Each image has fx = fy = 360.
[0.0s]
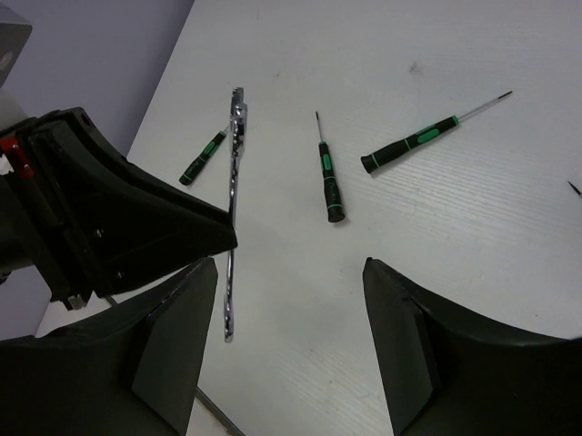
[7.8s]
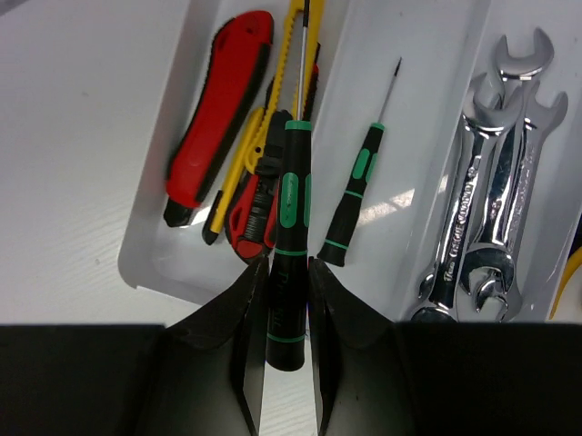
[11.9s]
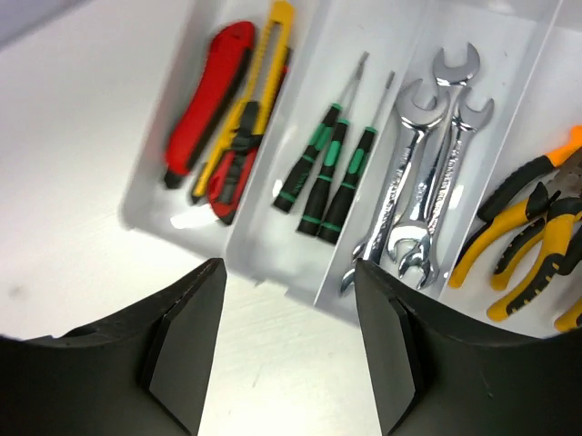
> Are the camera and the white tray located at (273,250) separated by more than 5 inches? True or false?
True
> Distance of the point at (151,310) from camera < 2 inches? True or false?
False
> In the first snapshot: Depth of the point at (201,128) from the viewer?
Depth: 21.7 inches.
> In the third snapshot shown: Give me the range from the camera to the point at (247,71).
Roughly 12.1 inches from the viewpoint.
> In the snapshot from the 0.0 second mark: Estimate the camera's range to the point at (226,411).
Close to 15.9 inches.
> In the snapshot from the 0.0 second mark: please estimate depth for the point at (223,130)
Its depth is about 20.6 inches.
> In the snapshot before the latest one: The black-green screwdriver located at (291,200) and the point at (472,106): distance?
Close to 6.7 inches.
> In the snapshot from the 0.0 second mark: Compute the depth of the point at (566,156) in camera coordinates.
Maybe 11.2 inches.
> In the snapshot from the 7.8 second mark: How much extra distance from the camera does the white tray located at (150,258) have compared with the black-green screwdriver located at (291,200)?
Estimated 5.2 inches.
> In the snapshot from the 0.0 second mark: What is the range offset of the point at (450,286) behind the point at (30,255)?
Approximately 5.2 inches.
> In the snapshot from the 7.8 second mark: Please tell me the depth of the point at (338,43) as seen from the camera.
I'd say 9.6 inches.
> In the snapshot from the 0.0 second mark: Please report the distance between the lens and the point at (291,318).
Roughly 15.2 inches from the viewpoint.
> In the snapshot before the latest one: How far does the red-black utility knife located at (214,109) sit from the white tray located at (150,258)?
~4.6 inches
